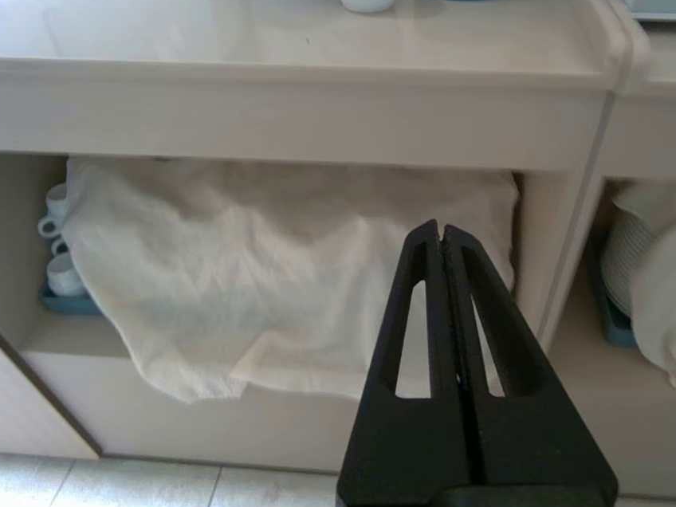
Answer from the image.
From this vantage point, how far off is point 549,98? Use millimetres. Depth: 446mm.
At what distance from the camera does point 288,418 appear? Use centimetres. It's about 93.3cm away.
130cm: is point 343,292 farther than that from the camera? no
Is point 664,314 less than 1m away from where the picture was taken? yes
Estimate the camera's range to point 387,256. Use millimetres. Looks like 728mm.
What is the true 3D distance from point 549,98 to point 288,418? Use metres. It's about 0.707m.
